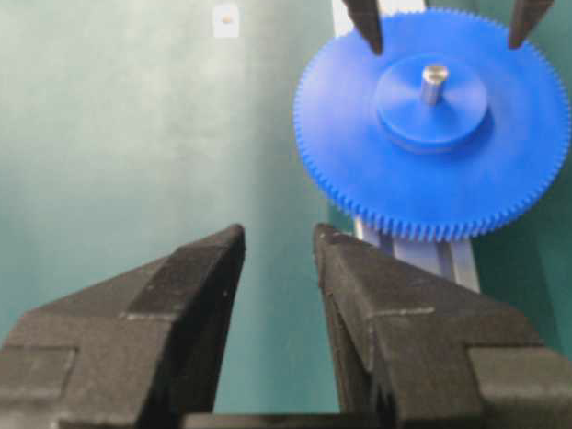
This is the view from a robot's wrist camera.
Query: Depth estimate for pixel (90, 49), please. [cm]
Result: 44.8 centimetres
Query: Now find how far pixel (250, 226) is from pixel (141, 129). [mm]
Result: 110 millimetres
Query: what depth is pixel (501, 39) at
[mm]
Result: 349 millimetres
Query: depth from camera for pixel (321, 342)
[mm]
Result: 328 millimetres
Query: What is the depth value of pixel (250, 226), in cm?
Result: 36.6 centimetres
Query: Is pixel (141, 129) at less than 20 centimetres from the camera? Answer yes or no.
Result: no
